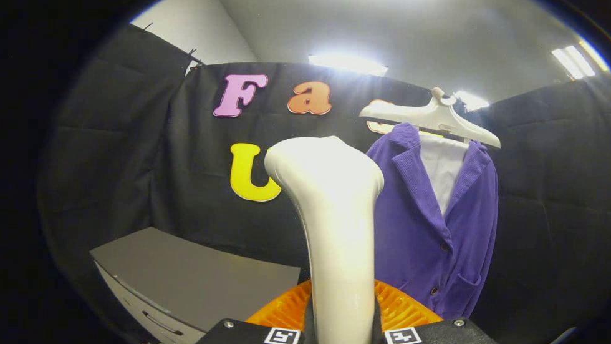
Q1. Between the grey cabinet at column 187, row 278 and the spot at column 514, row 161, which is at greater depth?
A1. the spot at column 514, row 161

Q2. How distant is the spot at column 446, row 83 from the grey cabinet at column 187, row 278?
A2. 3055 mm

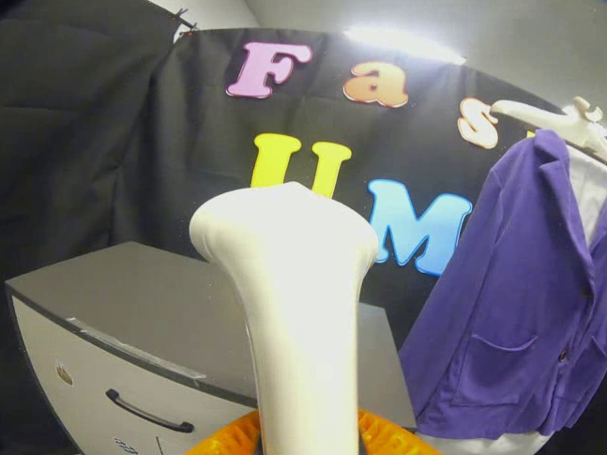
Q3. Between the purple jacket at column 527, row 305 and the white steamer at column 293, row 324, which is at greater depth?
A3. the purple jacket

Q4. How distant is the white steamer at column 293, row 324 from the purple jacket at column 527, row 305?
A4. 424 mm

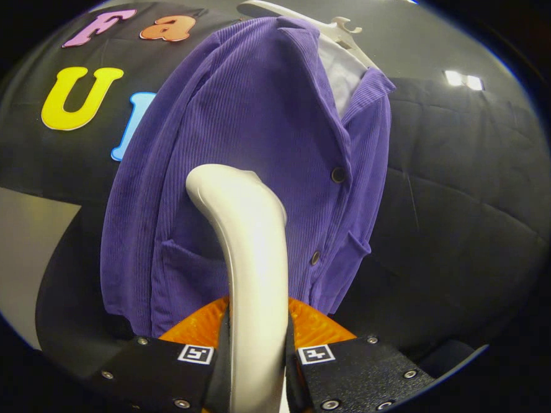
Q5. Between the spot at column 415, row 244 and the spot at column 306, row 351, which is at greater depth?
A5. the spot at column 415, row 244

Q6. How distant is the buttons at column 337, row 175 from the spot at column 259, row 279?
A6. 184 mm

